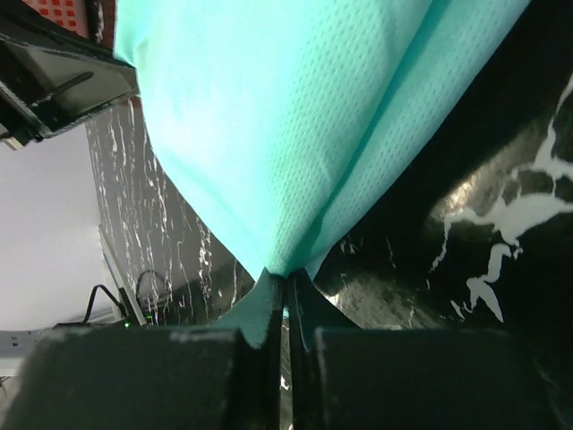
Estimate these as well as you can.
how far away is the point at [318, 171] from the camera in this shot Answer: 0.112m
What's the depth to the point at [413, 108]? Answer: 0.097m
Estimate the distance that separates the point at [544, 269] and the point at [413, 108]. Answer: 0.053m
